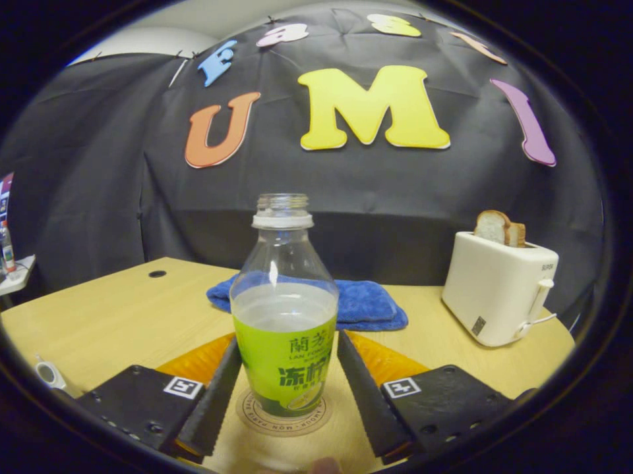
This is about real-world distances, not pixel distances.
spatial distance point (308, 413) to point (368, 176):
20 in
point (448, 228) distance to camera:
17 in
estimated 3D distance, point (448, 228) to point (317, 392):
19 in
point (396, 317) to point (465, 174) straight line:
16 in
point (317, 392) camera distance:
5 in
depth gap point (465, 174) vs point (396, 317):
4 in
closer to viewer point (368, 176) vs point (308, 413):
point (308, 413)
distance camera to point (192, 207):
23 in
